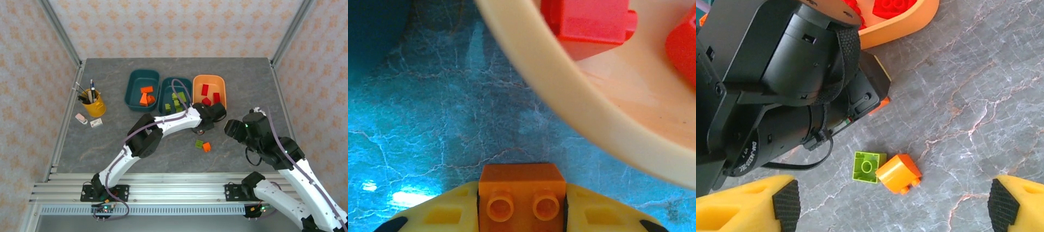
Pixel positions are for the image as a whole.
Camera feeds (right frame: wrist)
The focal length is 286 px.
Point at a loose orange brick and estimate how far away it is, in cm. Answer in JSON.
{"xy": [899, 172], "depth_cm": 29.3}
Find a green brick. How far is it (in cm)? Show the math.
Location: (868, 166)
Endpoints: (867, 182), (871, 152)
Apparent size = √((871 - 867)² + (182 - 152)²) = 30 px
True size ≈ 3.2 cm
Depth = focal length · true size / apparent size = 286 · 3.2 / 30 = 30.5 cm
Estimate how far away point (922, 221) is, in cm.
30.0
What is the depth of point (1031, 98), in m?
0.282
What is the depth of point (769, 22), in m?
0.129
